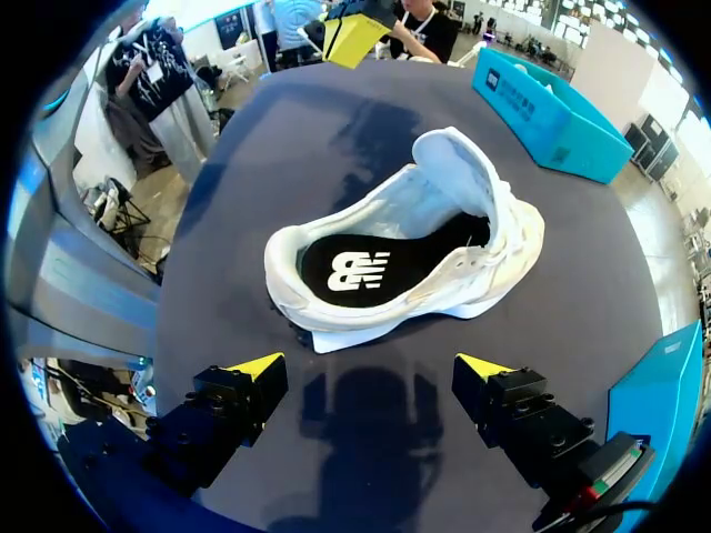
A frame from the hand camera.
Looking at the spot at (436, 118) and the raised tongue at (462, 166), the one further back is the spot at (436, 118).
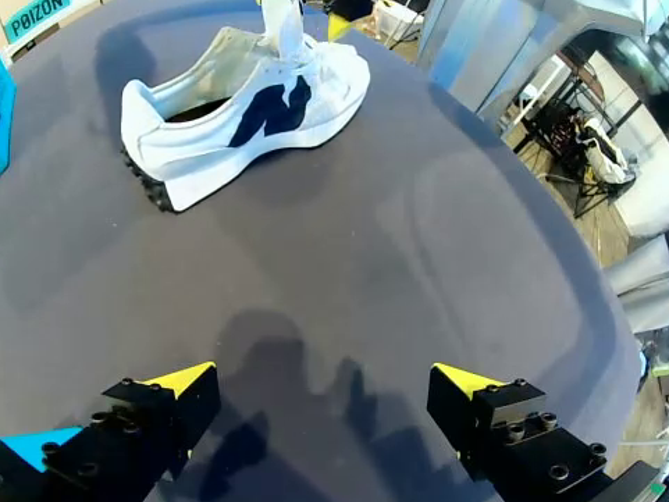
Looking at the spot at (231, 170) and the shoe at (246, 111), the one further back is the spot at (231, 170).
